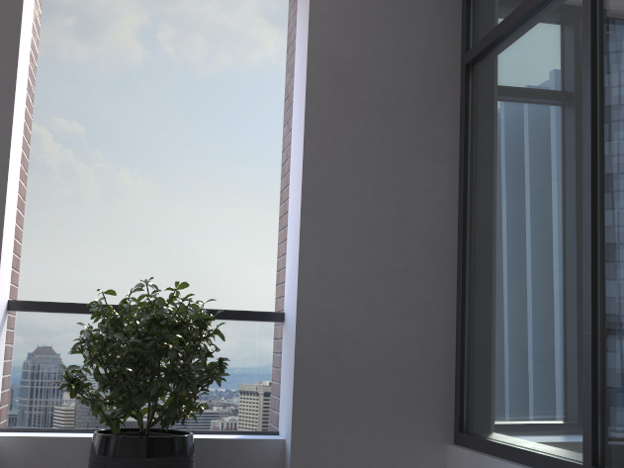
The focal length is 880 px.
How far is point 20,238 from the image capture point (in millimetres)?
4434

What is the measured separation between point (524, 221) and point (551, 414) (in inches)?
31.7

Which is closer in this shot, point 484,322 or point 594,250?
point 594,250

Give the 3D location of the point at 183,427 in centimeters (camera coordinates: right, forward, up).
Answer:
(-62, 424, -93)

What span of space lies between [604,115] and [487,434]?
155 cm

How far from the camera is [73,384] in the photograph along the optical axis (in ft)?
11.9

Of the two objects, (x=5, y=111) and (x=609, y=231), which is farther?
(x=5, y=111)

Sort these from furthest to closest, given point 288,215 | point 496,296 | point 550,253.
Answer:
point 288,215
point 496,296
point 550,253

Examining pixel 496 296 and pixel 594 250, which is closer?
pixel 594 250

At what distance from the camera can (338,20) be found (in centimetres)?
429

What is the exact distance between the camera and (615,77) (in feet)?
9.67

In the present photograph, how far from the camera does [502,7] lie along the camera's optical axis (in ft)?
13.0

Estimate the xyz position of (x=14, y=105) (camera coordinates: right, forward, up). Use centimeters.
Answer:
(-131, 394, 57)

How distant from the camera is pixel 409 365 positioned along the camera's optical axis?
163 inches

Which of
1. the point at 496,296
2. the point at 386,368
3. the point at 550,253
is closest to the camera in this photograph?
the point at 550,253

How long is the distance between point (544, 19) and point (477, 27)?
768 mm

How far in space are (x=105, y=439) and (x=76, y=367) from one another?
318mm

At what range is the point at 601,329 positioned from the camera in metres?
2.93

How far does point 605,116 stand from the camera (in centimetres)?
299

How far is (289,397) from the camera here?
162 inches

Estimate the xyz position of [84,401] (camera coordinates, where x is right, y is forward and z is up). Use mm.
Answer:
(-950, 3719, -700)

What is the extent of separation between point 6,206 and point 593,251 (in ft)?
8.16

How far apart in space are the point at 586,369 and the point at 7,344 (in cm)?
263
